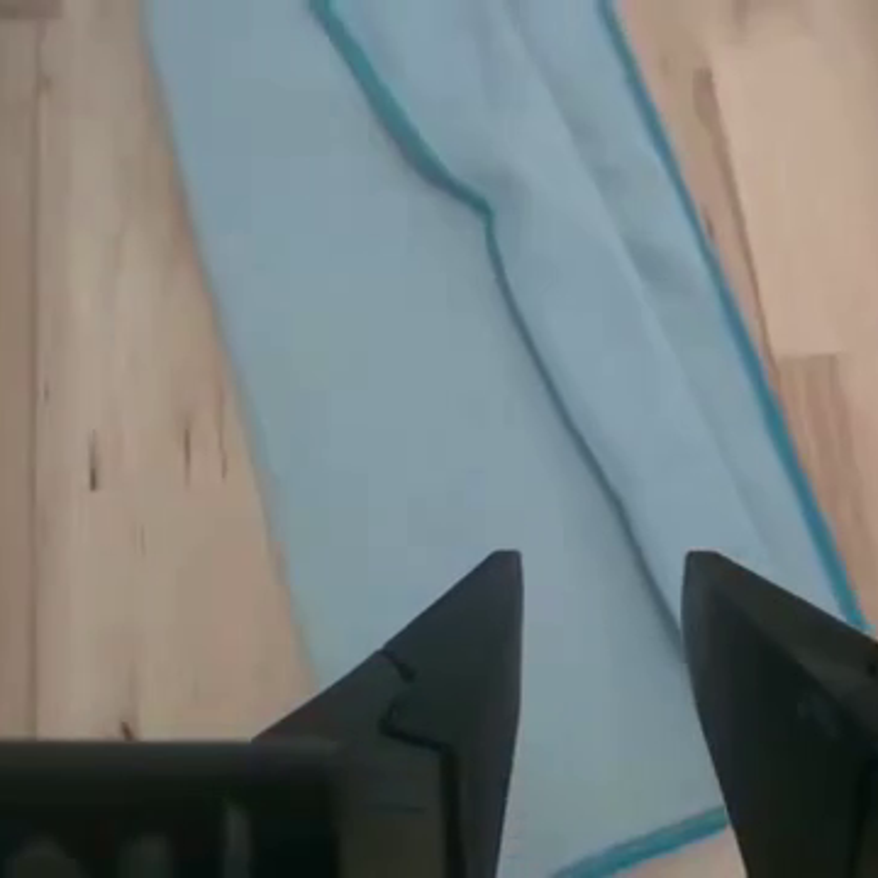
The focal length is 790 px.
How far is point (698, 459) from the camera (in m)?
0.250
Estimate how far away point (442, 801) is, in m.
0.060
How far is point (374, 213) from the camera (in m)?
0.257
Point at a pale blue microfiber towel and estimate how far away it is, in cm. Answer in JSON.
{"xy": [501, 376], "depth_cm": 24.9}
